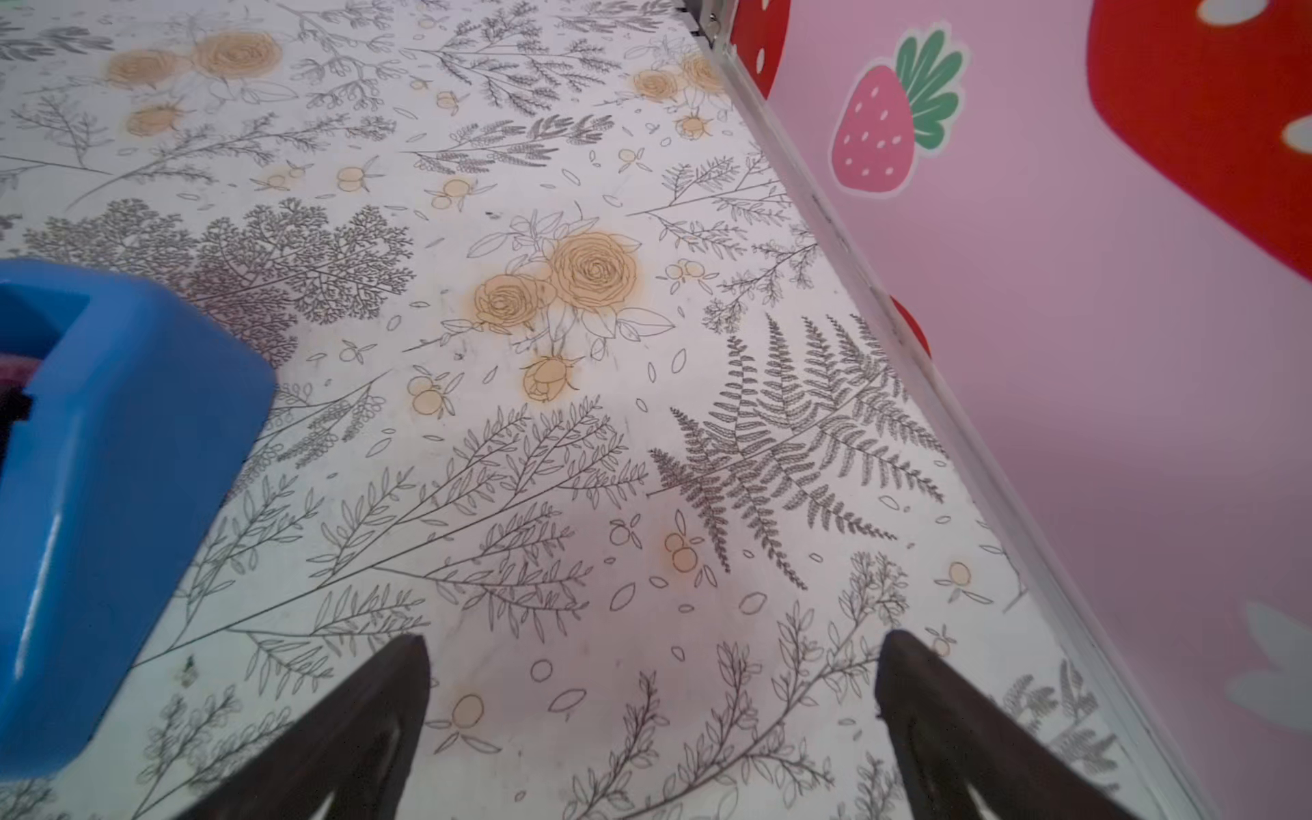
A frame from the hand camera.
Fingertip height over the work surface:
2.3 in
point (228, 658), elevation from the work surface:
0.0 in
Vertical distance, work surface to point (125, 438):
1.5 in
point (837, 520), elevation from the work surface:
0.0 in
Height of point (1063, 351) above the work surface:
1.0 in
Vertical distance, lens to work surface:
6.5 in
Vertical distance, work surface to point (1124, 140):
3.1 in
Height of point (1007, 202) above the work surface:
1.6 in
